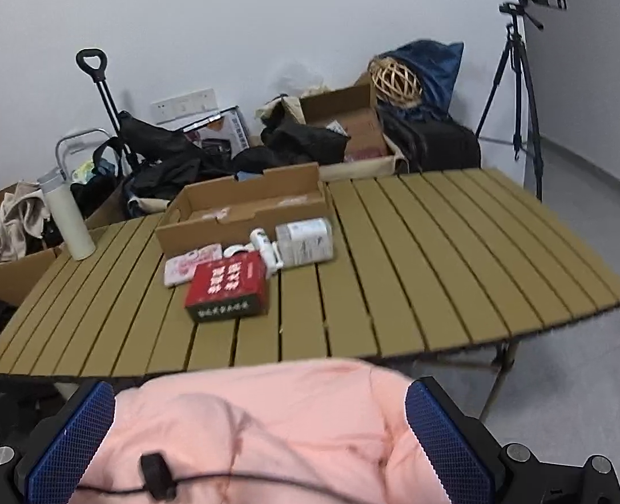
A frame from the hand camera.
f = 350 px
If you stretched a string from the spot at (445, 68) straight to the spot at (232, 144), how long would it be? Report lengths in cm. 79.4cm
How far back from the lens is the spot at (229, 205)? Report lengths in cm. 77.2cm
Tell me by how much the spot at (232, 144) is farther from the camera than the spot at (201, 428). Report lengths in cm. 95.2cm
